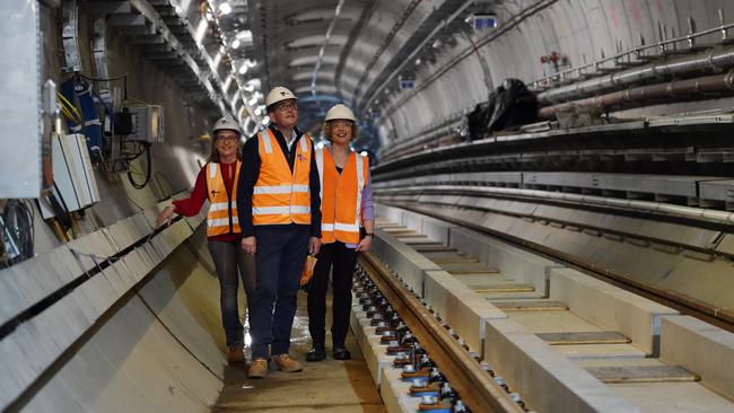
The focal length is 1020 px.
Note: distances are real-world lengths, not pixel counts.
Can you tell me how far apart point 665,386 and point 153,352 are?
3.07 m

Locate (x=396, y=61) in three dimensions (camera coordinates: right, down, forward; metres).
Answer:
(0.87, -4.24, 29.72)

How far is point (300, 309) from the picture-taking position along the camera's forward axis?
10.8 meters

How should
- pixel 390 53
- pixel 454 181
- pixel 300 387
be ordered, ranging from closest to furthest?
pixel 300 387, pixel 454 181, pixel 390 53

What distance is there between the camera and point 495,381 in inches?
207

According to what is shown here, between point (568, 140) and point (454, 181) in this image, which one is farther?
point (454, 181)

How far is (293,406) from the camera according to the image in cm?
627

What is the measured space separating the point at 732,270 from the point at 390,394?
14.2 ft

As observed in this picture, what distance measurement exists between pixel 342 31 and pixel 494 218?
13.8 metres

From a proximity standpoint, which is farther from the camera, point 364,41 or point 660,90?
point 364,41

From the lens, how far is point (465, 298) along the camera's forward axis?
7.63m

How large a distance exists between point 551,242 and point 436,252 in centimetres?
174

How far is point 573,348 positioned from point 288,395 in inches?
75.7

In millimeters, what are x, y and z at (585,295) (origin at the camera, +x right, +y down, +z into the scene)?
(1740, 706, 8102)

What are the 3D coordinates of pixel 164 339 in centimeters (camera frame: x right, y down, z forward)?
(-136, 89, 682)

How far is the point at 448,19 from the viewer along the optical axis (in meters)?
21.1

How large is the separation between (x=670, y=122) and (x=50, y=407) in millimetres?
7181

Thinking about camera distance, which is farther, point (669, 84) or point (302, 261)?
point (669, 84)

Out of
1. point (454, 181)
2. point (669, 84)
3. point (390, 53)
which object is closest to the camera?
point (669, 84)

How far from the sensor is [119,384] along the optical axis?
529 centimetres

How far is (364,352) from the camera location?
7922 mm

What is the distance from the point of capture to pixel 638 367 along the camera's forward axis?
614 centimetres

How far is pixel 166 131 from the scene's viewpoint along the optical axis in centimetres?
1555
